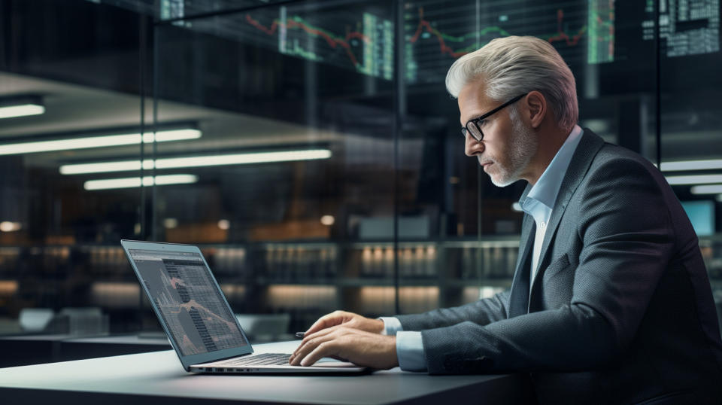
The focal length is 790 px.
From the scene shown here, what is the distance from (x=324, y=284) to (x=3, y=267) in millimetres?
2930

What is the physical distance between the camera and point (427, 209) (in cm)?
937

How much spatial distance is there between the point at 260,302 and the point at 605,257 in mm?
6631

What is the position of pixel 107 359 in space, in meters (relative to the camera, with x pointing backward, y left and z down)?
(-1.48, 0.48, 0.29)

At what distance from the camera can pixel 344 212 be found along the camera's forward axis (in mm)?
8859

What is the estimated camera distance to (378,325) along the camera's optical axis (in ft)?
4.93

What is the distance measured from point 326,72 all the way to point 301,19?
336 centimetres

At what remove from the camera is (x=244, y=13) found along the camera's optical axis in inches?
165

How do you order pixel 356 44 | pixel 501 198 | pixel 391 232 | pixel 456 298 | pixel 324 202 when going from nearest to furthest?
pixel 501 198 < pixel 356 44 < pixel 456 298 < pixel 391 232 < pixel 324 202

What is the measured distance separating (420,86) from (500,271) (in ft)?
9.23

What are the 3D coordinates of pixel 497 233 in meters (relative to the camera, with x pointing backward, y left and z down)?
(-4.59, -0.79, 0.18)

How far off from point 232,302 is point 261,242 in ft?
3.16

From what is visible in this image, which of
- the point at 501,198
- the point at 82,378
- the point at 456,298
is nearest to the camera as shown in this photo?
the point at 82,378

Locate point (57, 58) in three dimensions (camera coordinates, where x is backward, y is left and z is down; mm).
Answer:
(-5832, 2240, -1063)

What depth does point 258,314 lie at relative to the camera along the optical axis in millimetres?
7719

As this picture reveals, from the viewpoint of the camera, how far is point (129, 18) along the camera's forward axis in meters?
6.01

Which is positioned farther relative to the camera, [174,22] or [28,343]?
[174,22]

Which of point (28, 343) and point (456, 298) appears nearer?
point (28, 343)

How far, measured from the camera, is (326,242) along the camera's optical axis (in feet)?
26.3

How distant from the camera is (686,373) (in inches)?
47.3

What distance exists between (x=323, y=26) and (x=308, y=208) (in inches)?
162

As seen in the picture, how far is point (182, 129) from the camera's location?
575 cm
